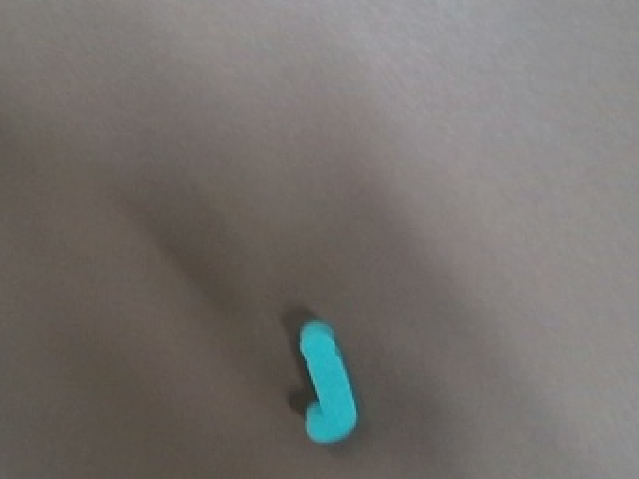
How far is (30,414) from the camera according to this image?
21.1 cm

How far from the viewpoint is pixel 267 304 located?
0.667ft

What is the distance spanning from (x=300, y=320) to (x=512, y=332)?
5.9 centimetres

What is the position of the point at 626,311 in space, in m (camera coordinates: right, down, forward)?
(0.083, 0.020, 0.206)

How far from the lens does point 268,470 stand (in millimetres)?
216

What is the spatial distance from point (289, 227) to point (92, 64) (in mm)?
68

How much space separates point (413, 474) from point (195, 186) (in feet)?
0.348

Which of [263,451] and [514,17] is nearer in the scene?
[514,17]

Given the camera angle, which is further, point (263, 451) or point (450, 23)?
point (263, 451)

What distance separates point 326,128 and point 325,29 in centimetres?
2.5

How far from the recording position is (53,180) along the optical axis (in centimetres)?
19.3

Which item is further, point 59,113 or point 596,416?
point 596,416

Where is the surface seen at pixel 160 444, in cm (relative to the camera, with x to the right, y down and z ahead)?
(-4.8, 6.2, 21.3)

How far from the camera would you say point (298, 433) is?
21.3 centimetres

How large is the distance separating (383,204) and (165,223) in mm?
59

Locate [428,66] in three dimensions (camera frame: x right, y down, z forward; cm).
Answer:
(2.7, -4.4, 18.8)

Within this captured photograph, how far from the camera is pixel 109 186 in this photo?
194 mm

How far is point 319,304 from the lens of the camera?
0.204 meters

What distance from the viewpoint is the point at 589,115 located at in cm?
19.2

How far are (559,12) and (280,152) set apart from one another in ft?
0.253

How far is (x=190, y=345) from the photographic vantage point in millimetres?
206
